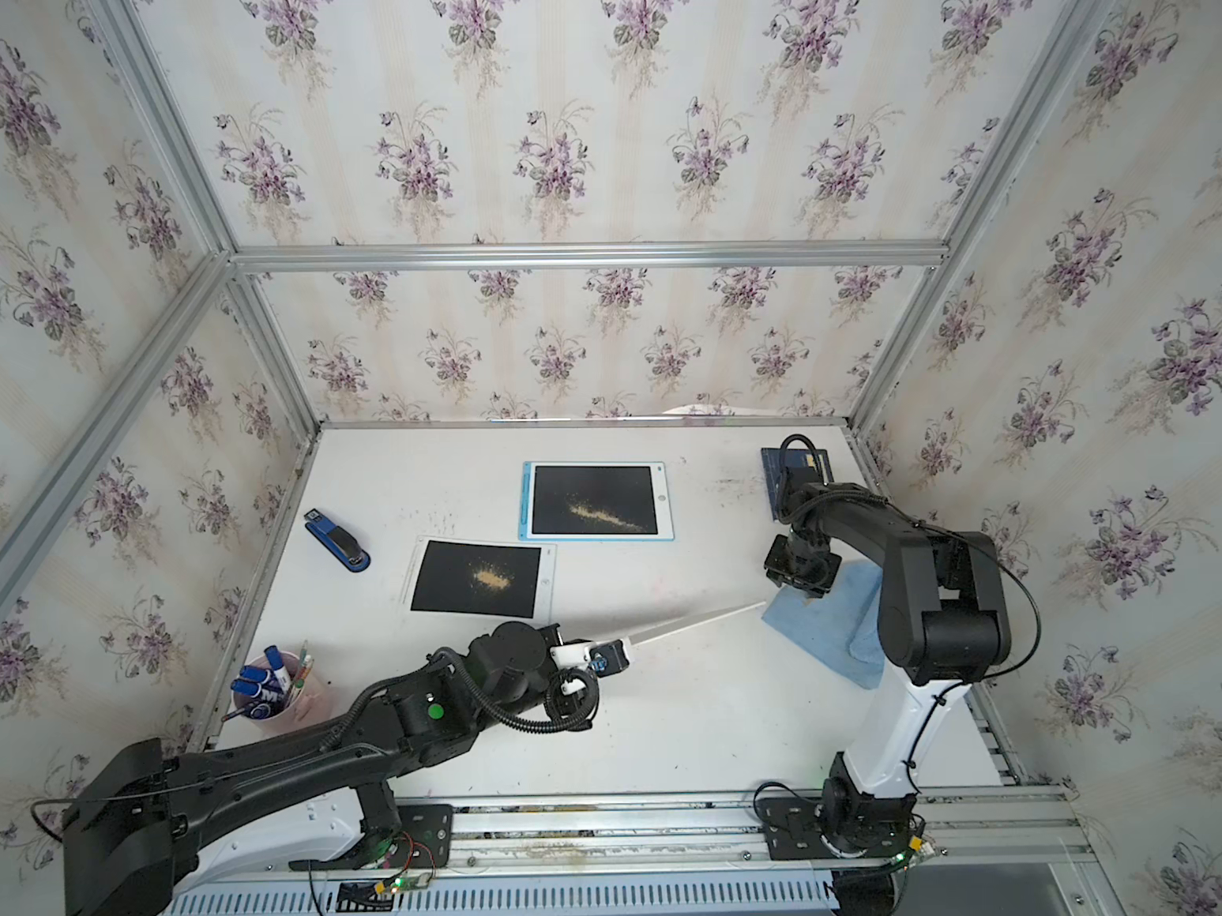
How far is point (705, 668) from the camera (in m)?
0.907
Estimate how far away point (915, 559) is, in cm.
53.7
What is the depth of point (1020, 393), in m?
0.868
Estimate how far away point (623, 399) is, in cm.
124.6
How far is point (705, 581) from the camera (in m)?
0.995
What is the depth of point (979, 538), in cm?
54.6
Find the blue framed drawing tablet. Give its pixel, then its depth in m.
(599, 501), 1.106 m
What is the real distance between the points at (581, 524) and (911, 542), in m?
0.611
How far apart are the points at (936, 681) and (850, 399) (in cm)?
84.6
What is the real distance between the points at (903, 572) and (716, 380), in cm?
75.1
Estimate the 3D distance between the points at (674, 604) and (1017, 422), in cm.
59.0
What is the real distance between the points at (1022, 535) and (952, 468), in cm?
18.0
